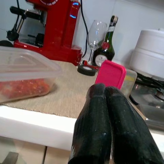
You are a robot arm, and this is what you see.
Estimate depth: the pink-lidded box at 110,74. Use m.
about 0.284 m
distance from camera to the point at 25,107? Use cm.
about 23.0 cm
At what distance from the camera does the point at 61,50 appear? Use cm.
about 53.0 cm
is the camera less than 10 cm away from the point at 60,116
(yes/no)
no
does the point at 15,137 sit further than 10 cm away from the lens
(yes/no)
yes
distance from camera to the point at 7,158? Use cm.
about 24.2 cm
